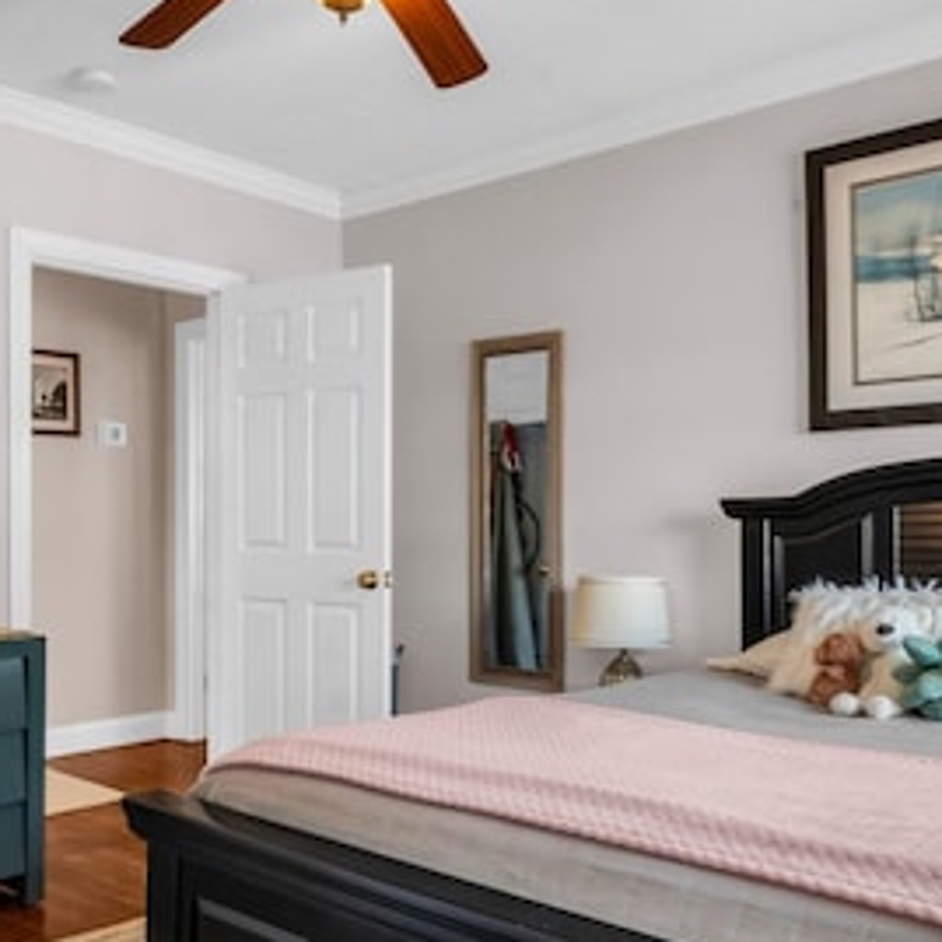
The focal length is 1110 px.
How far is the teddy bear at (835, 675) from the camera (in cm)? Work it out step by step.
Endpoints: (848, 630), (833, 711)
Actual span ≈ 19.4 cm
Span in the image = √((848 − 833)² + (711 − 630)²) = 82 px
Distance = focal length × actual span / span in the image = 1110 × 19.4 / 82 = 262.6 cm
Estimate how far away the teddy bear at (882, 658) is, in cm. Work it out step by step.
Endpoints: (906, 607), (862, 717)
Actual span ≈ 27.0 cm
Span in the image = √((906 − 862)² + (717 − 607)²) = 118 px
Distance = focal length × actual span / span in the image = 1110 × 27.0 / 118 = 254.0 cm
